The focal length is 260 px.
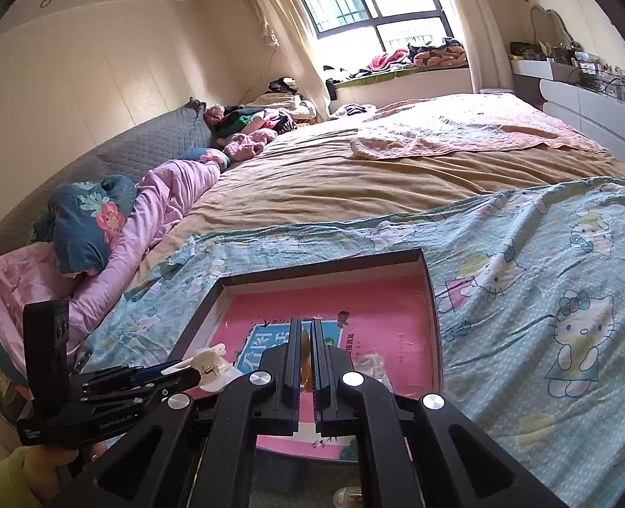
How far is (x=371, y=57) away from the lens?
2.39m

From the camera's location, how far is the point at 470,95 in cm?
109.2

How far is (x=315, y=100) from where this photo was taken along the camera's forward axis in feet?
7.06

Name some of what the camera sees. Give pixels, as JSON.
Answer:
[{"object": "box", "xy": [430, 297]}]

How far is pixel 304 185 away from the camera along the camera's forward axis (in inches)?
27.16

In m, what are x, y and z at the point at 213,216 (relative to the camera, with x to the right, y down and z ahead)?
(-0.314, -0.120, 0.779)

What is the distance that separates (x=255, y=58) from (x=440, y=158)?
268.1cm

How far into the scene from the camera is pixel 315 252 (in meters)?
0.43

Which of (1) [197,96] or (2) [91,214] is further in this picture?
(1) [197,96]

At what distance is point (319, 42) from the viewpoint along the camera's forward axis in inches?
92.92

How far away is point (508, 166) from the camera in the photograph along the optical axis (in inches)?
16.11

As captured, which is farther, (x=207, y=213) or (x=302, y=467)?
(x=207, y=213)

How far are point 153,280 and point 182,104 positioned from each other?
2071 millimetres

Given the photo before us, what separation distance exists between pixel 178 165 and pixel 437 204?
3.353ft

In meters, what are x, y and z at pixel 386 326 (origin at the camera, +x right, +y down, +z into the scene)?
(0.079, 0.076, 0.260)

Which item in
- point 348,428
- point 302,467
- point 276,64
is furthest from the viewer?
point 276,64

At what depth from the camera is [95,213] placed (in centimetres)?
52.3

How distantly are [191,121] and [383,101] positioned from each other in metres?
1.83
